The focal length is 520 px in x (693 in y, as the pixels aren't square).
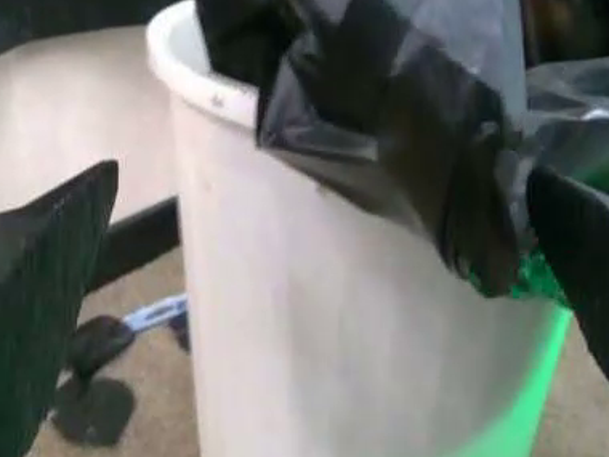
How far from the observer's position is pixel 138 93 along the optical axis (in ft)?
1.80

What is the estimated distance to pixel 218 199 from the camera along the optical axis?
229 mm

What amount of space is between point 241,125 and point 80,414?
12.92 inches

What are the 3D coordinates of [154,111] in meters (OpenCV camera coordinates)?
(-0.167, -0.098, 0.569)

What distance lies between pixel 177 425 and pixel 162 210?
0.22 metres

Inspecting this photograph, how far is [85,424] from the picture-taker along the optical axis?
43.7cm

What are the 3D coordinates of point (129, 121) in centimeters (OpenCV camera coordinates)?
(-18.8, -8.6, 54.6)

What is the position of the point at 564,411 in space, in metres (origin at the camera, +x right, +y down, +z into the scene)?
(0.241, 0.126, 0.502)

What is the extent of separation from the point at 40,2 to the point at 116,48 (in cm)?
9.5

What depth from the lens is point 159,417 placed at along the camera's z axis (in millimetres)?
455

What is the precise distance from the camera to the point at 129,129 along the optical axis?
0.55m

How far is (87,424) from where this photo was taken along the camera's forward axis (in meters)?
0.44

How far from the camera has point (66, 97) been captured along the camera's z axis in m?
0.49

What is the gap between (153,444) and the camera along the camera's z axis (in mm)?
433

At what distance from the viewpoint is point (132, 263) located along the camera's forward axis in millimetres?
585
